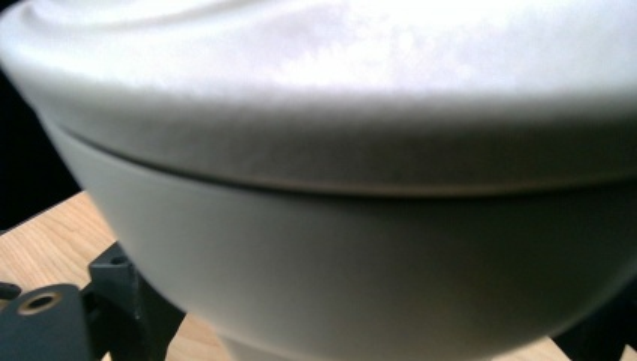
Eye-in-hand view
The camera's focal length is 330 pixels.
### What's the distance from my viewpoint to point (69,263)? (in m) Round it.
Approximately 0.46 m

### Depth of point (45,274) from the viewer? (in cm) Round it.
Approximately 44 cm

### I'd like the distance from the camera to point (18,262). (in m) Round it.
Approximately 0.46 m

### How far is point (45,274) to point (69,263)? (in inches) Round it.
Approximately 1 in

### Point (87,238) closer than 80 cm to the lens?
Yes

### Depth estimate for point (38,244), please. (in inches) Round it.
Approximately 19 in

